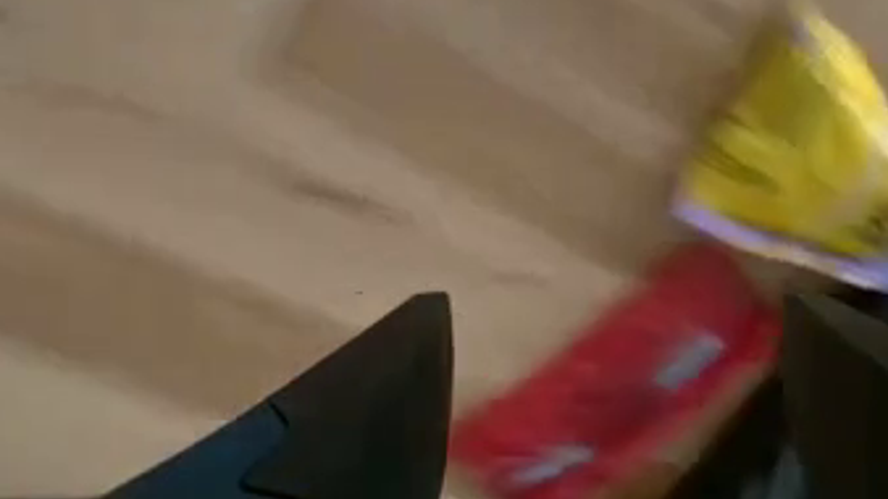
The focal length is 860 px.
### Shifting the red candy at (608, 392) which way, left or right in the camera view, would widen the horizontal gap between it and the yellow candy at (815, 156)?
left

### If you covered the half of the photo that does show the yellow candy at (815, 156), which half would stay visible, left or right?
left

